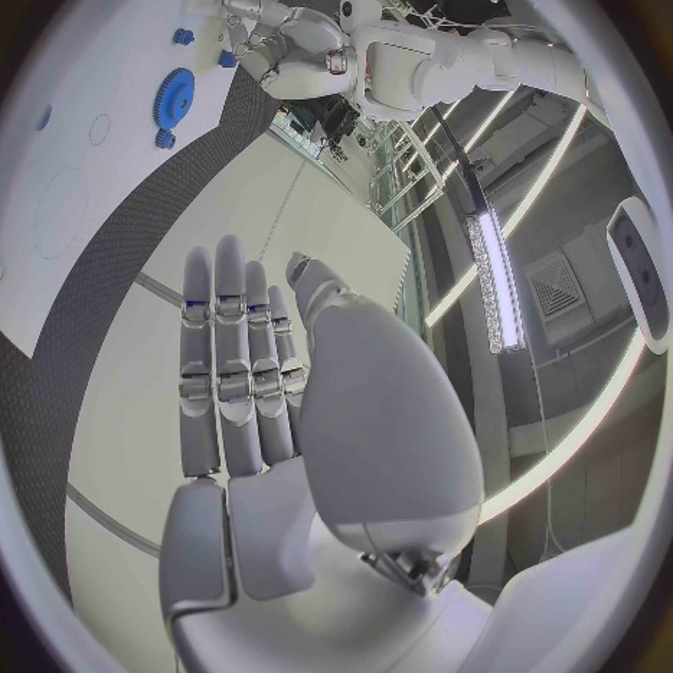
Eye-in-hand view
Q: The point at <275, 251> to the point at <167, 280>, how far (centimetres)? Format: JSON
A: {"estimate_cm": 64.8}
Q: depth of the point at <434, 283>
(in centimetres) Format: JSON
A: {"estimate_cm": 245.9}
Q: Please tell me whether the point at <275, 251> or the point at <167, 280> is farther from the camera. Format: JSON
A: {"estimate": "point at <275, 251>"}
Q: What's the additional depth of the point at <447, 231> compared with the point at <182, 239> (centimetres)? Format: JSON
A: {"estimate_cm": 160.5}
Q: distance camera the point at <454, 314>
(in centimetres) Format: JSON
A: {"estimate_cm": 216.3}
